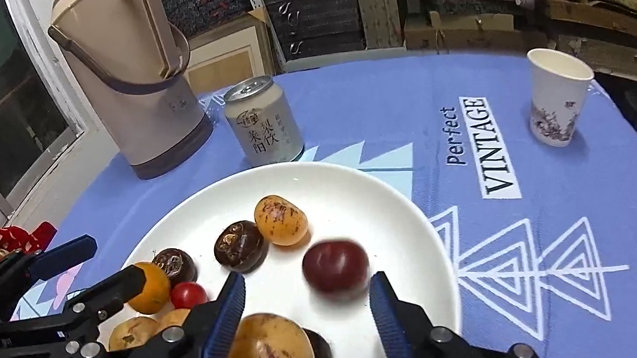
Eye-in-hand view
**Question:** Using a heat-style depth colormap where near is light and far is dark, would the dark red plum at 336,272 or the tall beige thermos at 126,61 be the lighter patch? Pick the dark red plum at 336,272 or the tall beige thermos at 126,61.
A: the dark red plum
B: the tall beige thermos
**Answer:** A

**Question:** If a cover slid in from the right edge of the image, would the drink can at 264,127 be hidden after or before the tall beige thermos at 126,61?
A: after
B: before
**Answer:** B

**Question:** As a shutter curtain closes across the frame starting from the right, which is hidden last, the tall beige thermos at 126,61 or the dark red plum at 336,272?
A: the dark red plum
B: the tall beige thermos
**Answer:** B

